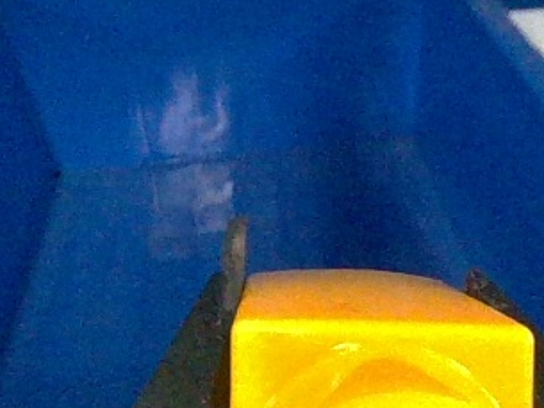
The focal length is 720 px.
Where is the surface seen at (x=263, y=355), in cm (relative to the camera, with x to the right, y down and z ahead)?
(-0.1, 1.5, 7.5)

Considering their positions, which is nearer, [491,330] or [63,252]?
[491,330]

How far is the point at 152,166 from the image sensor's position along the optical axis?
608 mm

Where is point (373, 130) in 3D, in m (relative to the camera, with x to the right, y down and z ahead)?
(0.086, -0.063, 0.600)

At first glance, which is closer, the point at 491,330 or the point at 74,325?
the point at 491,330

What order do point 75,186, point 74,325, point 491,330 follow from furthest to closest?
point 75,186
point 74,325
point 491,330

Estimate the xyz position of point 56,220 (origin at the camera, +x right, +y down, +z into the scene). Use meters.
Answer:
(-0.171, 0.012, 0.573)

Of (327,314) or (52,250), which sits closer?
(327,314)

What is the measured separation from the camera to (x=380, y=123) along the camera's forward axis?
0.60 meters

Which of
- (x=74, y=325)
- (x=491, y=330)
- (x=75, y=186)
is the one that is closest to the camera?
(x=491, y=330)

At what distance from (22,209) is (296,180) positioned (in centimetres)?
21.0

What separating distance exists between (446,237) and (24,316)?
30.0 cm

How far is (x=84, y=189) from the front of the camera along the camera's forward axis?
59.5cm

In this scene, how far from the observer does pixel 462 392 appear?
0.232 ft

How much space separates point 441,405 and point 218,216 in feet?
1.62

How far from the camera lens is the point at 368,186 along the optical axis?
565mm

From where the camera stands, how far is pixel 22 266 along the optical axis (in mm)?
515

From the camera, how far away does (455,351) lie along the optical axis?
0.241ft

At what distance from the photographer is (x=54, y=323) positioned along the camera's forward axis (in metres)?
0.49

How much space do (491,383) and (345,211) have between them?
475mm

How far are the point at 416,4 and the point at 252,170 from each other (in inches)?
7.37

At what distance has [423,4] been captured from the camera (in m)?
0.53

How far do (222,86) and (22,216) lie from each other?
0.18 m
